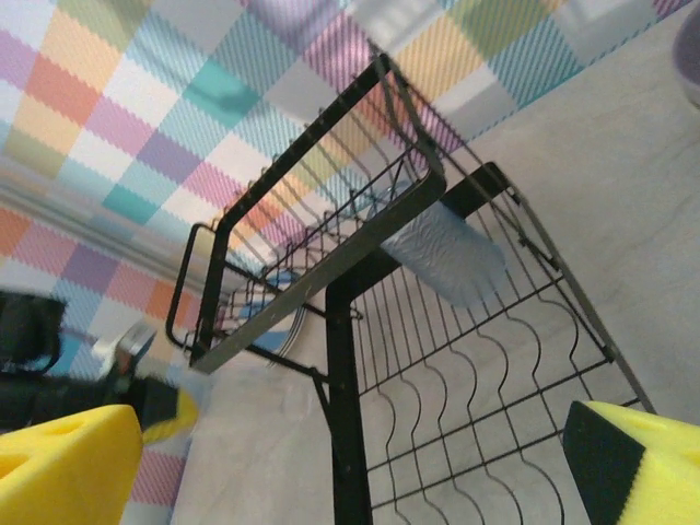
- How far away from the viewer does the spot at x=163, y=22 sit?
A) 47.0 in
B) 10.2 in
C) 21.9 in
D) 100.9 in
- C
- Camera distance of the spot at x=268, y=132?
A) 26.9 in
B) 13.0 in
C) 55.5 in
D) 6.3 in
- A
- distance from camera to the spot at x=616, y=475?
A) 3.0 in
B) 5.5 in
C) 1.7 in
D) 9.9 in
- A
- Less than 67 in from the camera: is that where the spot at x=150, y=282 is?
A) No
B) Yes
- B
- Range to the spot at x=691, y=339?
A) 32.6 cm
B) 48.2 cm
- A
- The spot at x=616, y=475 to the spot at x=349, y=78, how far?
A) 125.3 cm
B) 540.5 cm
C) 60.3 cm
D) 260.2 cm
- C
